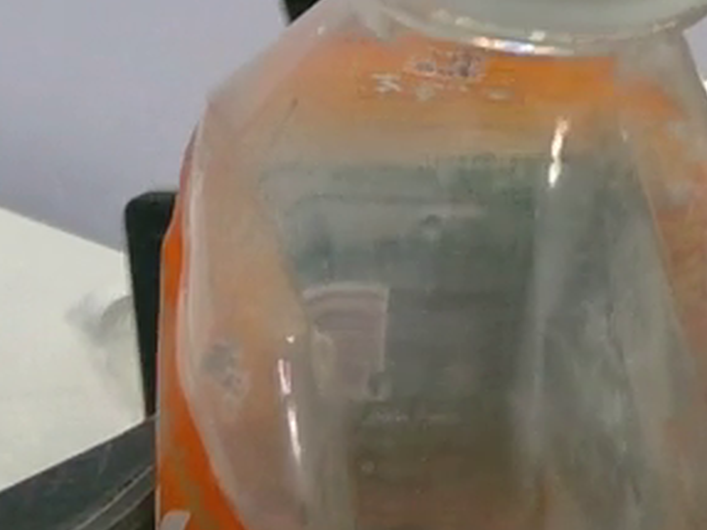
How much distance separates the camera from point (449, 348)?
0.084 m

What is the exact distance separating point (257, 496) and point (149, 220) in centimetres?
16.9

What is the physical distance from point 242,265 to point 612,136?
0.104 feet

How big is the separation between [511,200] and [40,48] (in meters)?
0.779

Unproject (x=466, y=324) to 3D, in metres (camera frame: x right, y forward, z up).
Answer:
(0.009, 0.085, -0.005)

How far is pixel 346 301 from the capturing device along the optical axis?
86mm

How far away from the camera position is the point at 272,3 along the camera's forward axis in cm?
78.1

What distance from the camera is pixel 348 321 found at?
0.282 feet

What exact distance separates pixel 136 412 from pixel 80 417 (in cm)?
3.5

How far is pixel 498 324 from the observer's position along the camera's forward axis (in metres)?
0.084

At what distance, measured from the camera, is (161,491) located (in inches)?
3.76

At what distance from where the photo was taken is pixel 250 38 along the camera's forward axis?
79.5cm

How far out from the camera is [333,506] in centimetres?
8.4

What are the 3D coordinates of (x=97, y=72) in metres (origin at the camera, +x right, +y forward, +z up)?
(-0.179, 0.819, 0.139)

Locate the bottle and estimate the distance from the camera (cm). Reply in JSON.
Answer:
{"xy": [491, 383], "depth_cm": 8.4}
